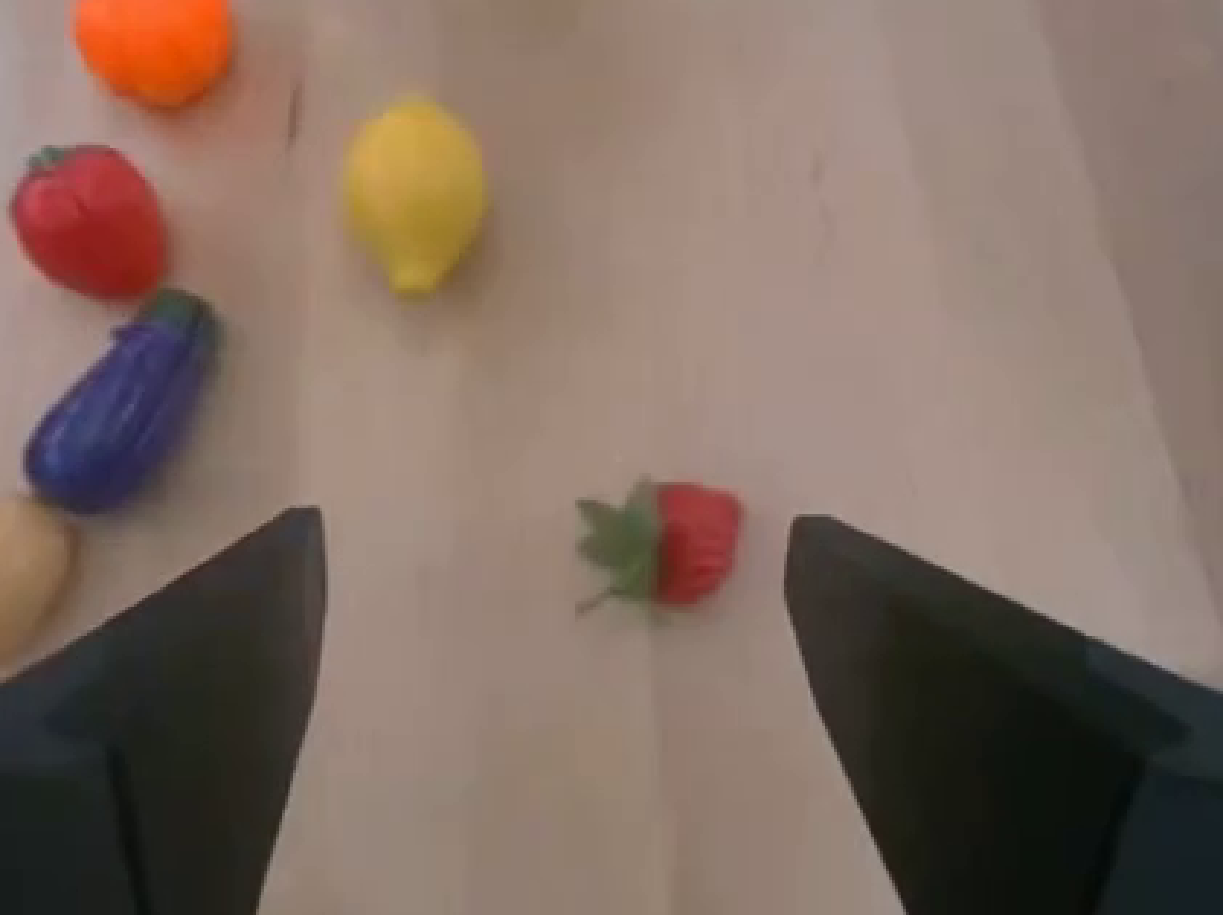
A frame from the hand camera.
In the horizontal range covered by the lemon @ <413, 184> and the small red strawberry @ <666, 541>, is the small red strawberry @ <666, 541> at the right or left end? Right.
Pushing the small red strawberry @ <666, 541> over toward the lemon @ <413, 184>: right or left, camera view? Left.
